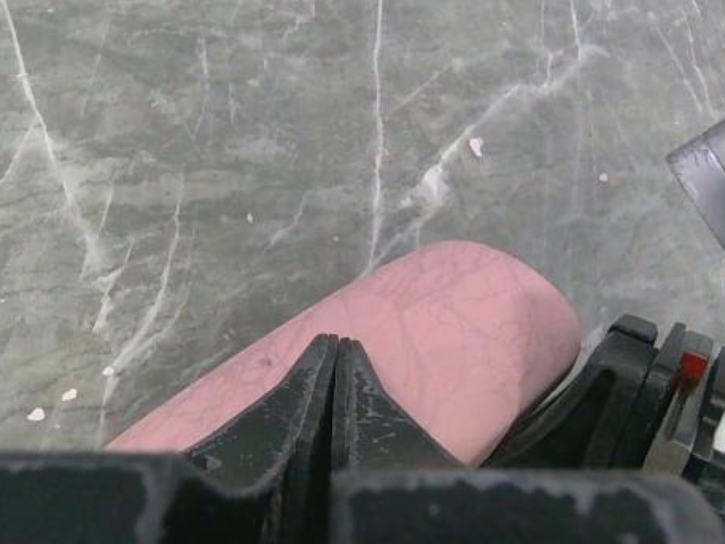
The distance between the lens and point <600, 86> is 33.6 centimetres.
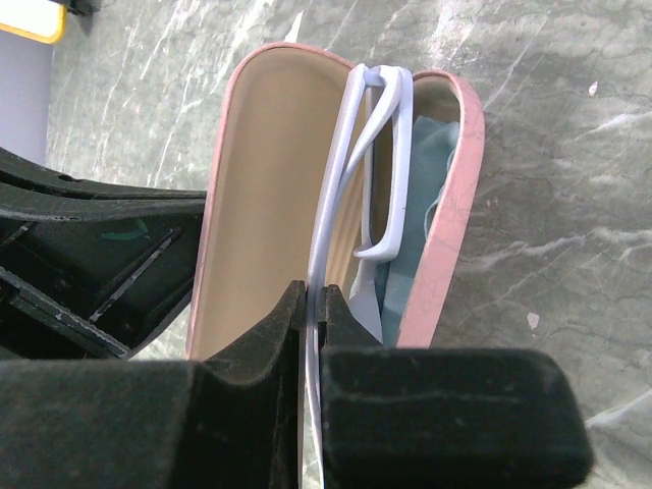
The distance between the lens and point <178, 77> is 29.8 centimetres.
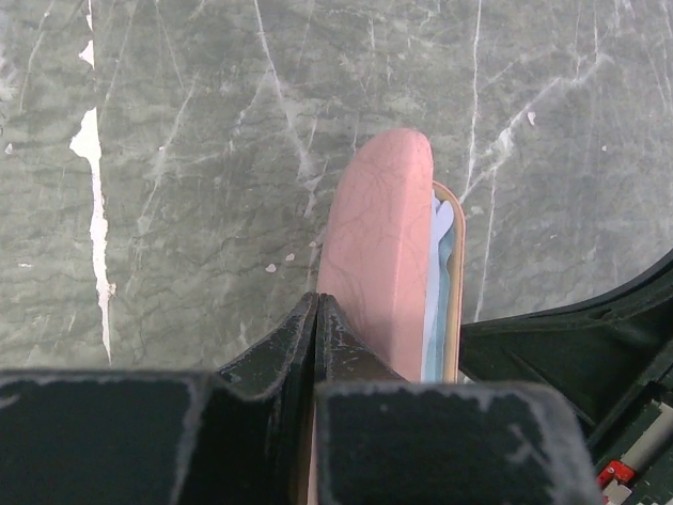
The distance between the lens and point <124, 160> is 17.3 centimetres.
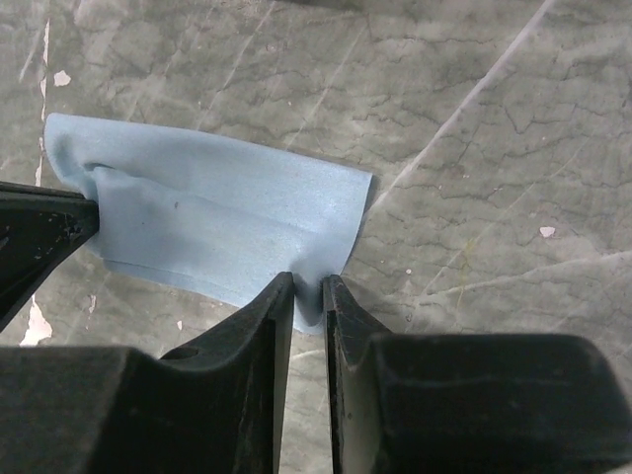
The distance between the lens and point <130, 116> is 16.0 centimetres.
